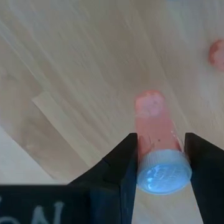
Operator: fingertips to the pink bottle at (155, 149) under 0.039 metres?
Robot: Yes.
